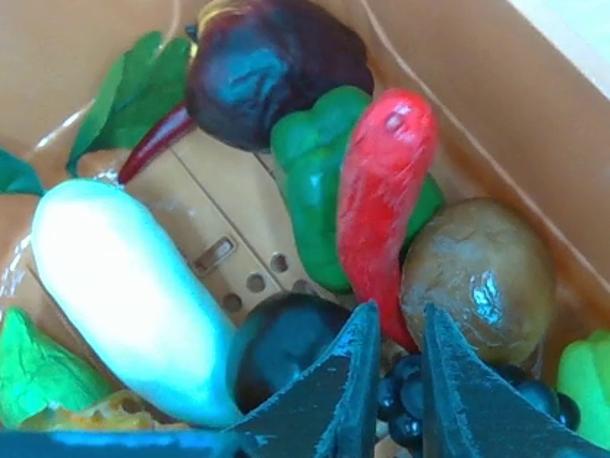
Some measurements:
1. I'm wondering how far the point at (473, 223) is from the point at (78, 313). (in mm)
174 mm
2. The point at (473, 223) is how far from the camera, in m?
0.238 m
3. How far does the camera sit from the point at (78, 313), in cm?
29.0 cm
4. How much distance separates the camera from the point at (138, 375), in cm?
27.9 cm
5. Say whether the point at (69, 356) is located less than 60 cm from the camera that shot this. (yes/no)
yes
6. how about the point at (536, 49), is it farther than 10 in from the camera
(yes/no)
no
